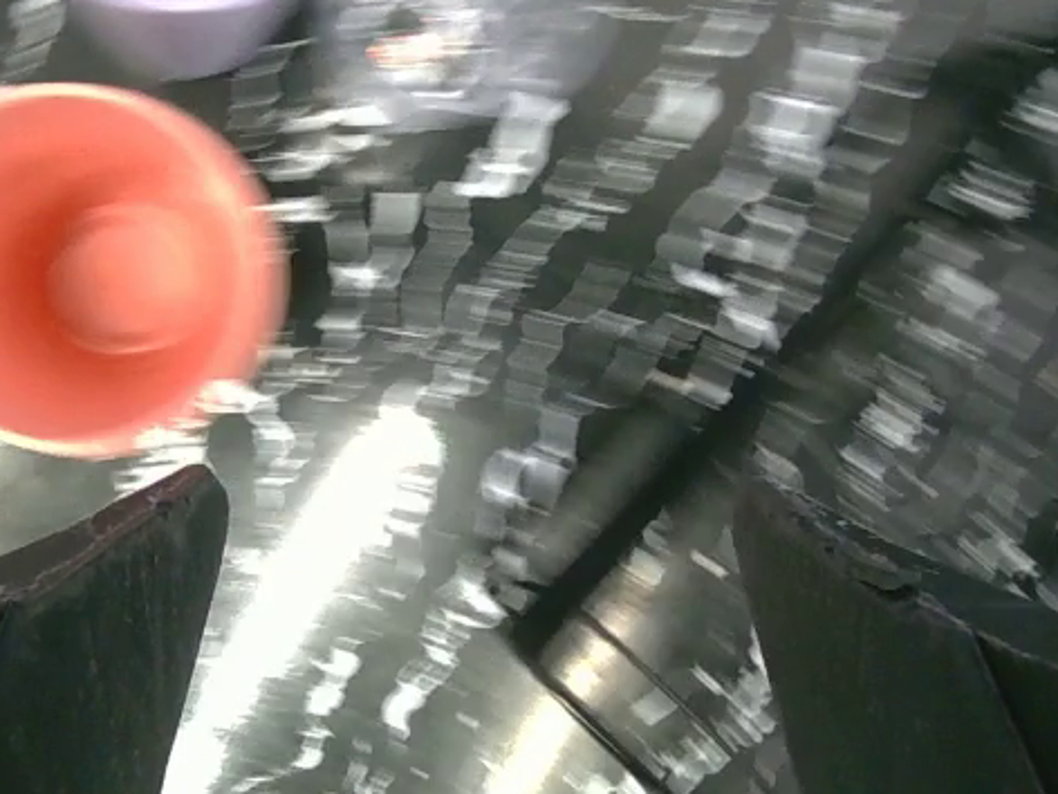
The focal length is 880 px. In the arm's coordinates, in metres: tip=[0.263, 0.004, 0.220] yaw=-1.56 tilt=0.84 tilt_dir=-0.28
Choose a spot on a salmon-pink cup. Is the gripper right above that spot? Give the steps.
Salmon-pink cup: pixel (70, 265)
Spot straight below the gripper: (326, 384)
Offset right in the picture ~ -0.091 m
Offset up in the picture ~ 0.044 m
Picture right, in the arm's axes = (cos(yaw), sin(yaw)) = (cos(-1.56), sin(-1.56)) = (0.011, -1.000)
Picture up, in the arm's axes = (-sin(yaw), cos(yaw)) = (1.000, 0.011)
Move = offset right * picture right + offset up * picture up = -0.091 * (0.011, -1.000) + 0.044 * (1.000, 0.011) = (0.043, 0.091) m
Target = tip + move = (0.263, 0.004) + (0.043, 0.091) = (0.306, 0.095) m
Length of the move = sqrt(0.043**2 + 0.091**2) = 0.101 m
Lined up (within 0.02 m)? 0.101 >= 0.02, so no
